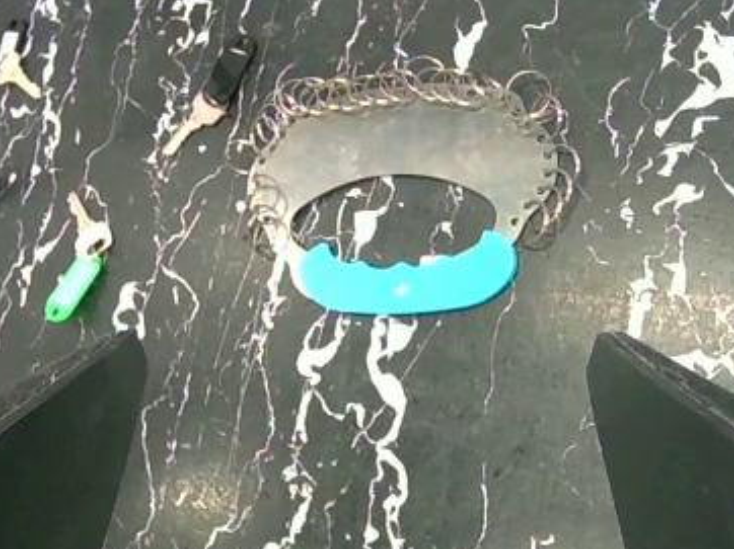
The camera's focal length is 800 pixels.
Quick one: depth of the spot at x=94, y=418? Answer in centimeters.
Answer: 12.6 centimeters
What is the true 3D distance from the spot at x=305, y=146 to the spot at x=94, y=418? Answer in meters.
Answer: 0.331 meters
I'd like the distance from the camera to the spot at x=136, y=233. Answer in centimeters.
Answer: 48.7 centimeters
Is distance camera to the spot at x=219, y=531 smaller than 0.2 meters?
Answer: no
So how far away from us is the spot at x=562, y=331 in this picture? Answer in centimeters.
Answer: 37.2 centimeters
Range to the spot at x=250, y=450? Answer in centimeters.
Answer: 42.9 centimeters
